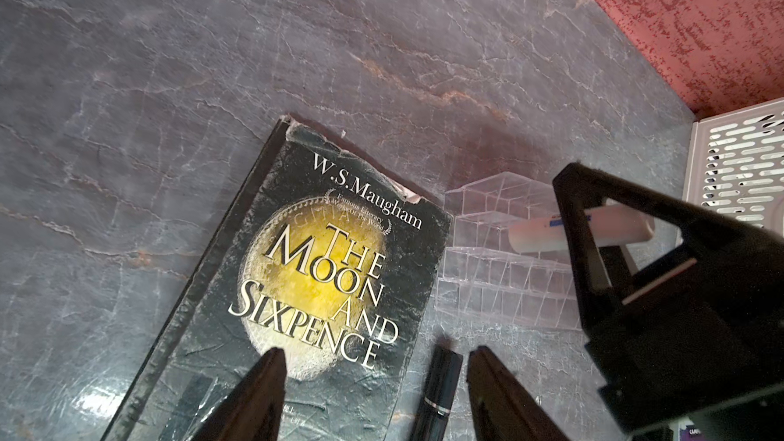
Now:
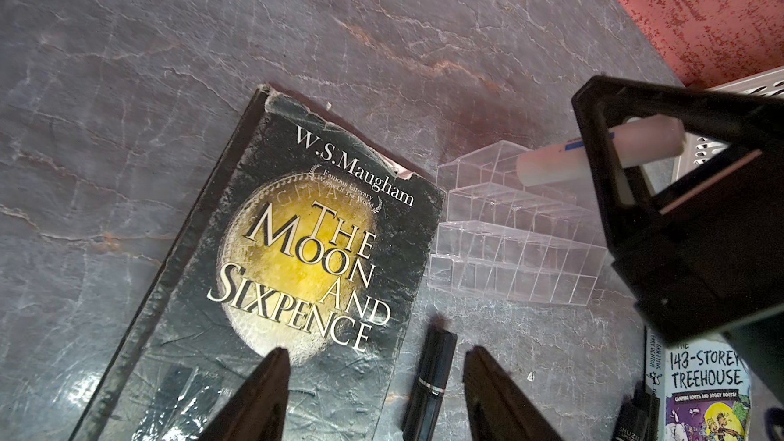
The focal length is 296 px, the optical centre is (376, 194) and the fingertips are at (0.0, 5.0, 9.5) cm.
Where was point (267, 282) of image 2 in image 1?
[283, 299]
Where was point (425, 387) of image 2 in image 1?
[431, 406]
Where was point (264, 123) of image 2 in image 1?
[285, 150]
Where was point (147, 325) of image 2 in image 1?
[174, 336]
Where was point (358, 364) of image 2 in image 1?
[366, 381]
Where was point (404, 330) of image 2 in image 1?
[411, 349]
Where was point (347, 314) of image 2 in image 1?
[356, 332]
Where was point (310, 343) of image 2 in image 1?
[321, 358]
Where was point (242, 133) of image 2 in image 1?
[264, 159]
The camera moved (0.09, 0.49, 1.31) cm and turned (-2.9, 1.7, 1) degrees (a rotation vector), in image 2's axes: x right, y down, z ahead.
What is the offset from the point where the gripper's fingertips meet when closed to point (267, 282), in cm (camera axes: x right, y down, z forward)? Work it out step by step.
Same point in image 1: (283, 299)
Lens distortion: small, but non-square pixels can throw off triangulation
Depth by eye: about 17.2 cm
Right of the camera: about -6.4 cm
Down from the camera: about 4.8 cm
Offset = (right, down, depth) - fingertips = (-6.4, 4.8, 17.2) - (0.0, 5.0, 9.5) = (-6.4, -0.2, 7.7) cm
Is that point where the fingertips would close? no
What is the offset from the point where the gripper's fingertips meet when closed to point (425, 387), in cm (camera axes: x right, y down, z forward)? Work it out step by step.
Same point in image 1: (431, 406)
Lens distortion: small
Without the rotation = (431, 406) rotated by (2.9, -1.7, -1) degrees = (424, 382)
Parallax in y = 382 - 387 = -5 px, too small to triangulate
Depth by eye: about 21.4 cm
Right of the camera: about 3.5 cm
Down from the camera: about 13.1 cm
Offset = (right, down, depth) - fingertips = (3.5, 13.1, 21.4) - (0.0, 5.0, 9.5) = (3.5, 8.1, 11.9) cm
Is that point where the fingertips would close? no
